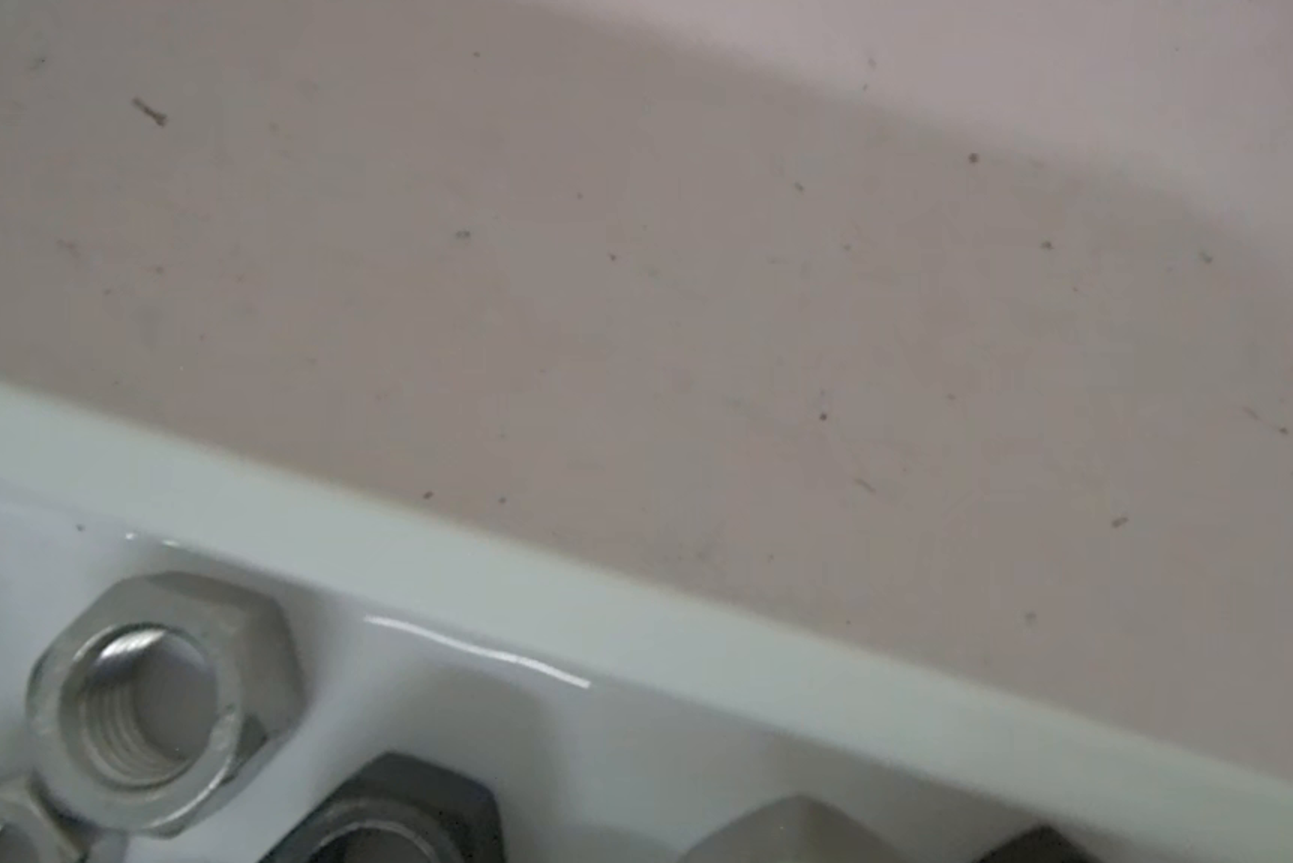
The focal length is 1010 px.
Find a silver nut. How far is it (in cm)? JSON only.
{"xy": [162, 691], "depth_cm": 11.7}
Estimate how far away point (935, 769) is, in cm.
12.3
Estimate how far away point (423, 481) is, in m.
0.13
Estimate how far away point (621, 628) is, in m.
0.12
